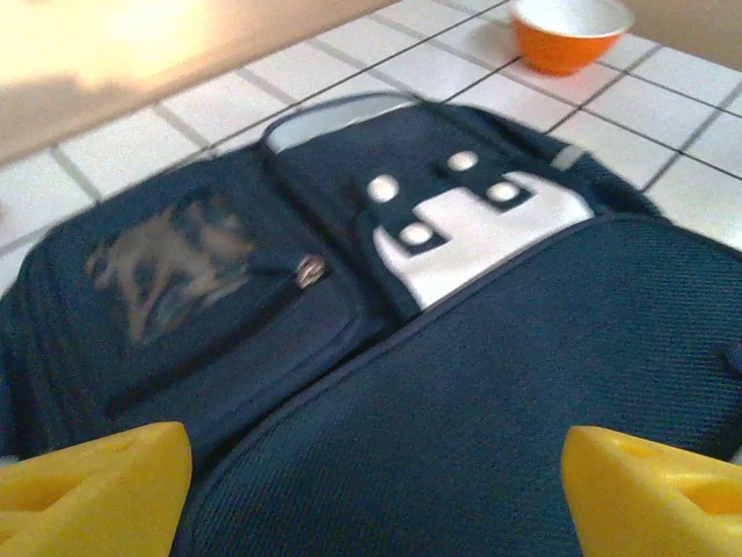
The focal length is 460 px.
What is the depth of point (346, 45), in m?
0.527
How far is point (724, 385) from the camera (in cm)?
17.3
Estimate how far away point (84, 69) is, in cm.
42.0
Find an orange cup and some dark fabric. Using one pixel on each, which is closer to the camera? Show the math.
Orange cup: at (562, 35), depth ≈ 43.1 cm
Dark fabric: at (423, 449), depth ≈ 15.9 cm
Depths: 15.9 < 43.1
Closer to the camera: dark fabric
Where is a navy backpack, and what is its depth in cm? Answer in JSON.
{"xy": [377, 304], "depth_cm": 20.2}
